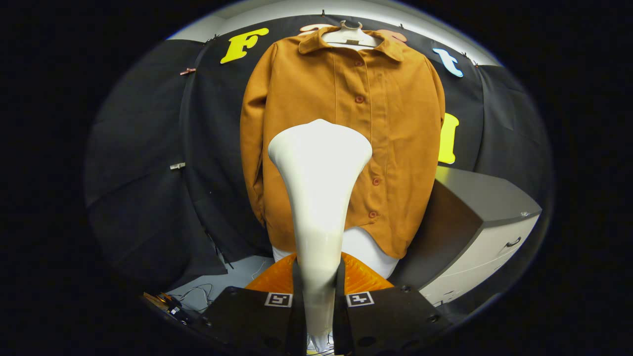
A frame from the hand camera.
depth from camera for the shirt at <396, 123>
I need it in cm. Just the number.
25.4
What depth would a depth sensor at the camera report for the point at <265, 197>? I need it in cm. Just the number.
31.9
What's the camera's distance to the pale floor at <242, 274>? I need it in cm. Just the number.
97.5
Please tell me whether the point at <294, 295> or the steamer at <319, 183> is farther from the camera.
steamer at <319, 183>
